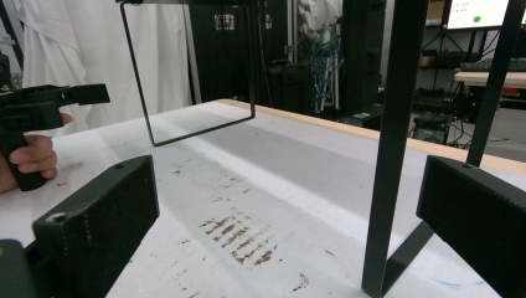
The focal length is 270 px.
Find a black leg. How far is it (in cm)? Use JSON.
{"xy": [388, 149], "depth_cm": 12.3}
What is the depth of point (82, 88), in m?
0.33
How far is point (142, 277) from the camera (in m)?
0.19
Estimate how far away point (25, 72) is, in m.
1.40
